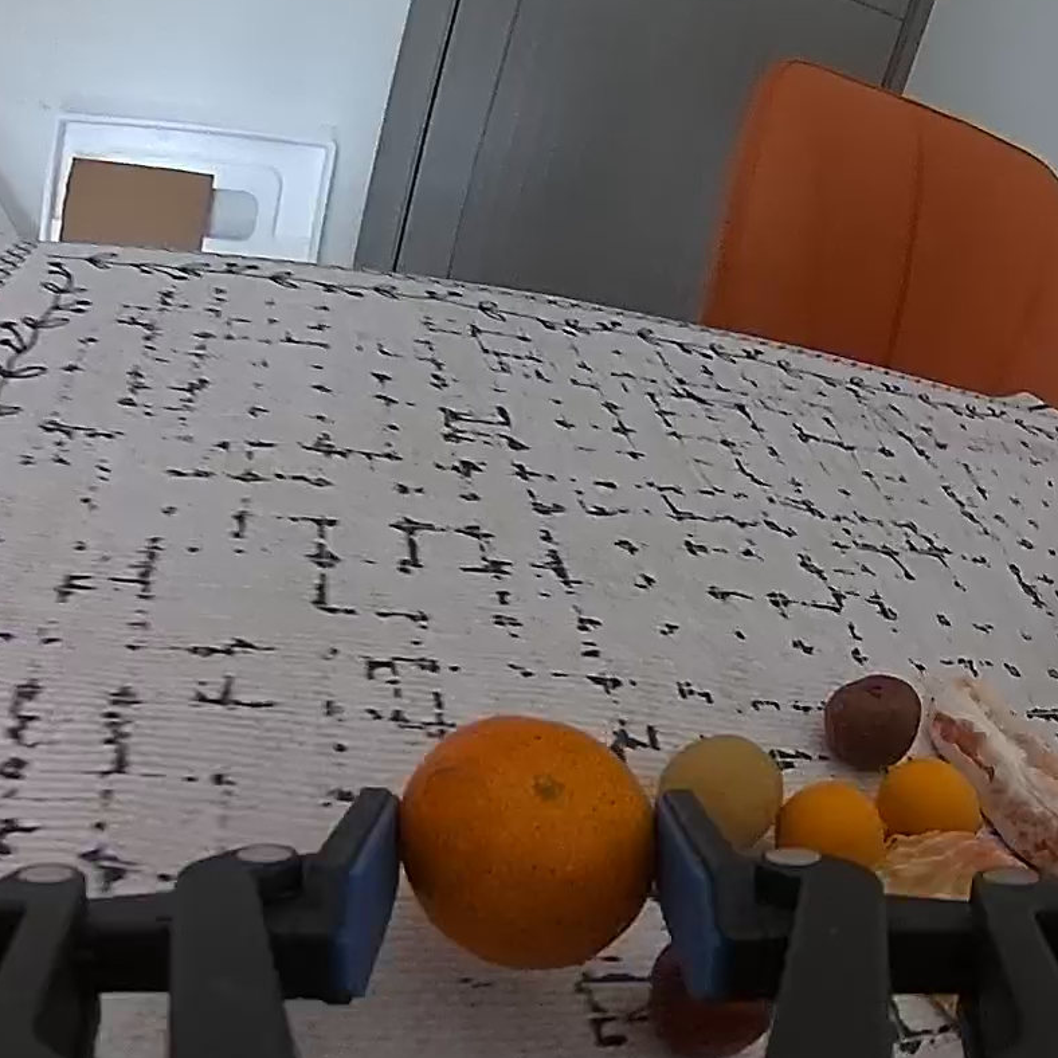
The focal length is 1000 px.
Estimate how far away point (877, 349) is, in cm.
81.6
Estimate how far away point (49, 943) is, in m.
0.078
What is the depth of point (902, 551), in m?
0.345
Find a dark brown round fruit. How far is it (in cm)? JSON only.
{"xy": [874, 718], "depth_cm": 23.8}
